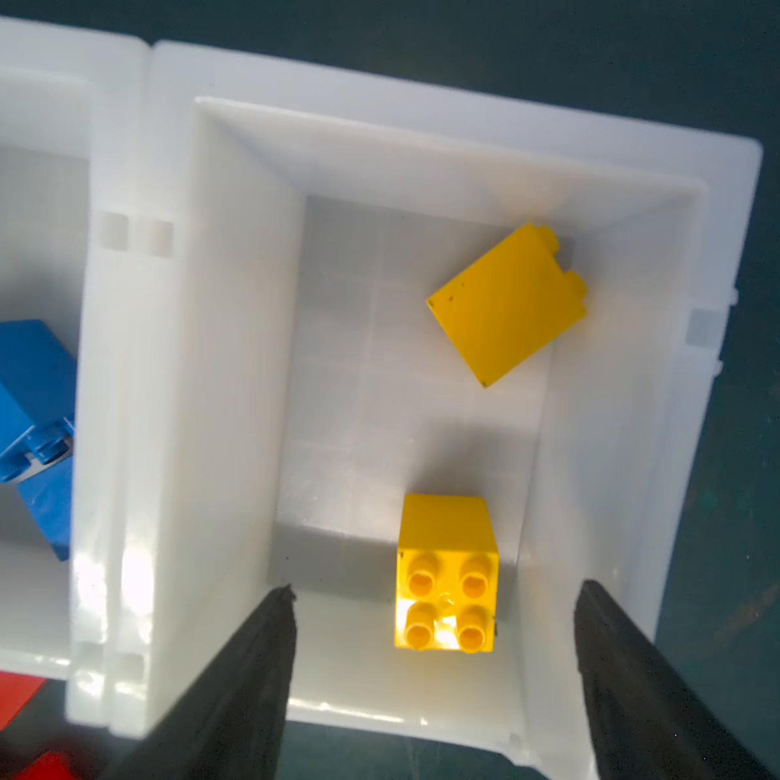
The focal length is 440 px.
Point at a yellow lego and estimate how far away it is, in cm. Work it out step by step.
Position in the image: (511, 301)
Endpoints: (453, 343), (559, 267)
Size in the image = √((559 − 453)² + (343 − 267)²) = 130 px
Real size ≈ 3.9 cm
Distance from the camera = focal length × real size ÷ size in the image = 440 × 3.9 ÷ 130 = 13.2 cm
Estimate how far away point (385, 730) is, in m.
0.143
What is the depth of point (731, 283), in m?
0.089
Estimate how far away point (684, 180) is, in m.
0.089
